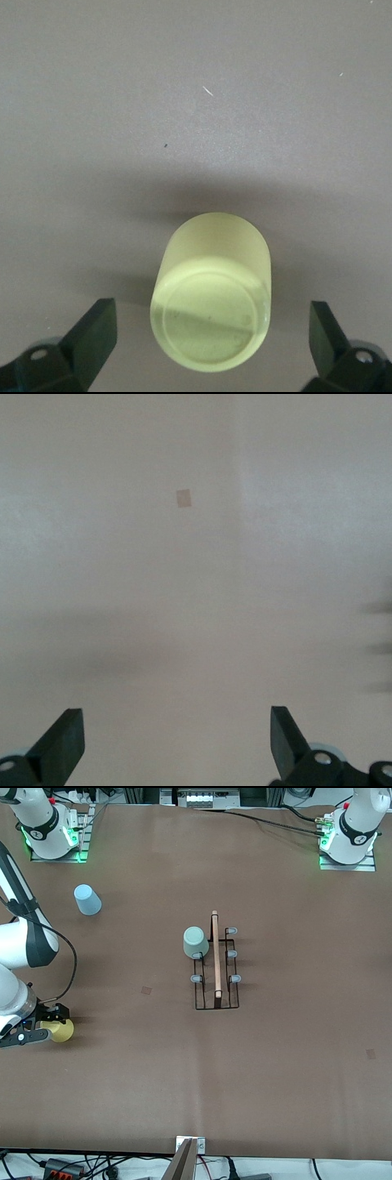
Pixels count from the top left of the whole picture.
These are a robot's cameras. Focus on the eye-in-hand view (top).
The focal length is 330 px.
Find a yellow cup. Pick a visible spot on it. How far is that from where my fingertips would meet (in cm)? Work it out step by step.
Where the fingertips would meet: at (216, 308), depth ≈ 16.4 cm
Yellow cup: at (213, 292), depth ≈ 14.9 cm
Forward = object depth - fingertip depth = 14.9 - 16.4 = -1.5 cm
Right of the fingertips ≈ 0.0 cm
Down from the fingertips ≈ -1.3 cm
Straight-line distance = √(forward² + right² + down²) = √((-1.5)² + 0.0² + (-1.3)²) = 2.0 cm
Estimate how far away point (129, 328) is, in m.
0.23
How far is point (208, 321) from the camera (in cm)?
15.0
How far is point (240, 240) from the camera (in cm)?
17.7
